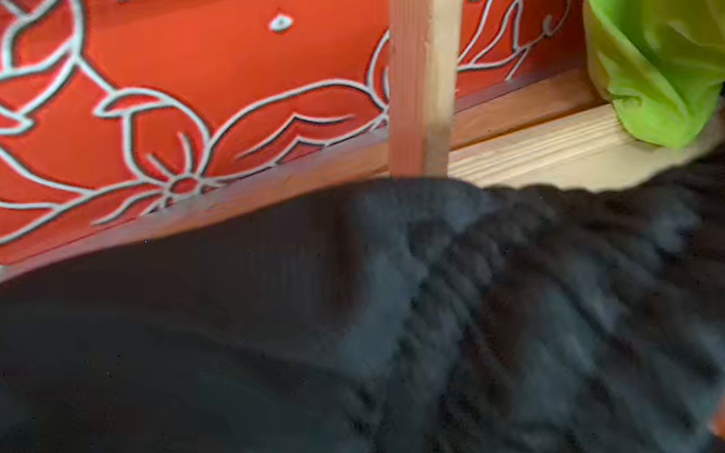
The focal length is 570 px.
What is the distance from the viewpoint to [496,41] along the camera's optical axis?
0.619 metres

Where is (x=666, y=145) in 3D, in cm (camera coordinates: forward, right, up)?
(55.4, 31.7, 7.9)

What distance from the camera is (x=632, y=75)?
0.531 m

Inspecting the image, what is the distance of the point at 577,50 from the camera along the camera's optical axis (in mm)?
691

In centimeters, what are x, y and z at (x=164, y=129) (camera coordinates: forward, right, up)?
(51.4, -16.9, 8.2)

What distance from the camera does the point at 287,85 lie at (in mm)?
540

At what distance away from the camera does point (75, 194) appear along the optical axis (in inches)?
20.38

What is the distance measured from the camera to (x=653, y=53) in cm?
51.8

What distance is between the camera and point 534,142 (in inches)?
21.12

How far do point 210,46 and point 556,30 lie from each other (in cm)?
41.0

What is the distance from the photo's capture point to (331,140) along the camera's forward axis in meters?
0.610

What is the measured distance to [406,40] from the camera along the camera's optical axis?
0.858 feet

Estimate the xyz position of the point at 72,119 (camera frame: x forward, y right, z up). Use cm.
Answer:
(47.2, -22.5, 8.2)
